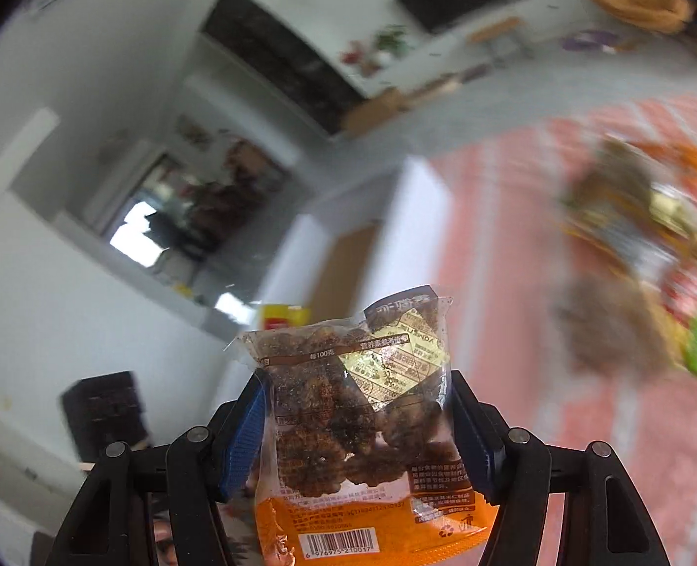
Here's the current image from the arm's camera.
more remote of the spot at pixel (296, 161) and the spot at pixel (434, 420):
The spot at pixel (296, 161)
estimated 3D distance, the spot at pixel (501, 266) to the spot at pixel (206, 120):
4.15 m
the spot at pixel (434, 420) to the spot at pixel (188, 67) straight line:
4.22 m
the spot at pixel (127, 193) camera distance:
3.16 m
the spot at pixel (99, 306) to the spot at pixel (296, 161) straight line:
3.29 m
